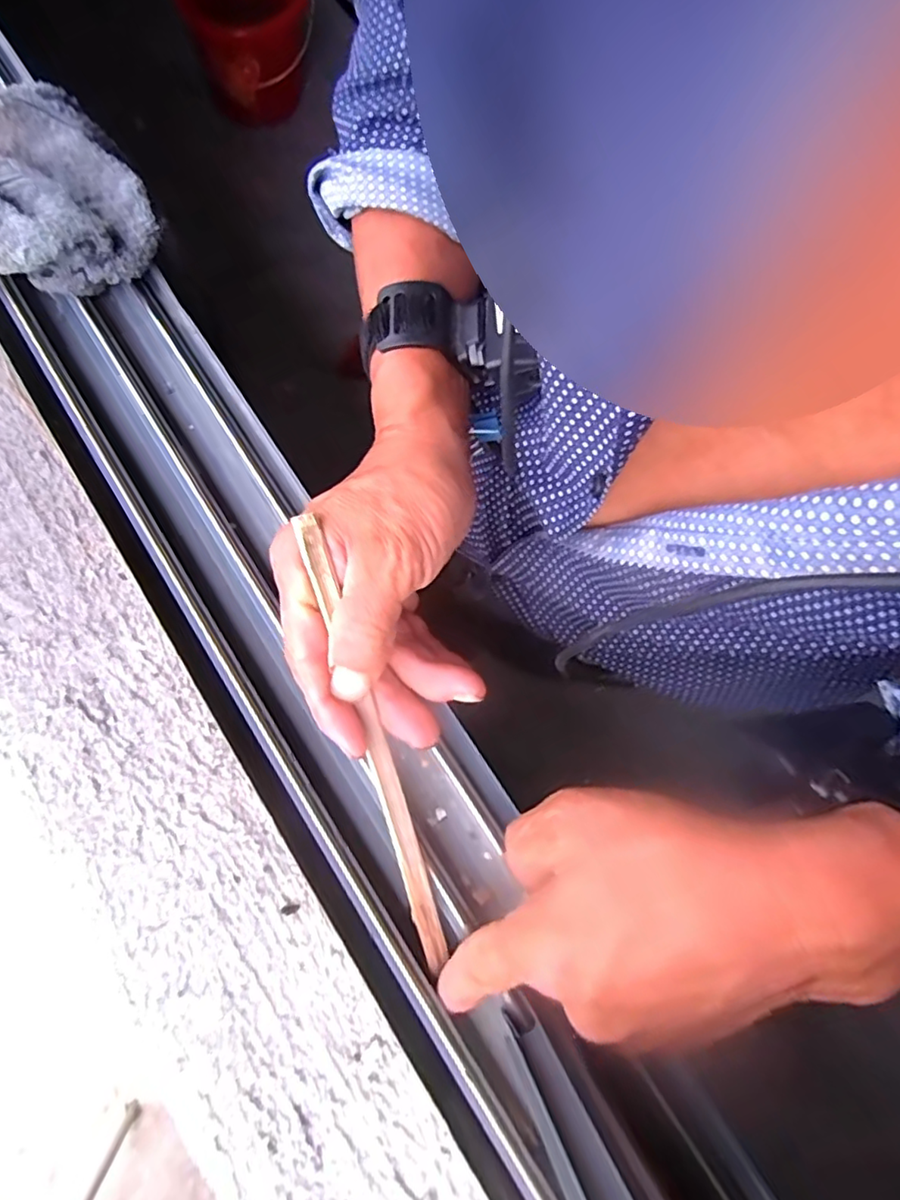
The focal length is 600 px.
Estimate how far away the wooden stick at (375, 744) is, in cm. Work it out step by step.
Opposite edges: (303, 513), (441, 966)
Real size ≈ 20.5 cm
Apparent size = √((441 − 303)² + (966 − 513)²) = 474 px
Distance from the camera = focal length × real size ÷ apparent size = 600 × 20.5 ÷ 474 = 25.9 cm
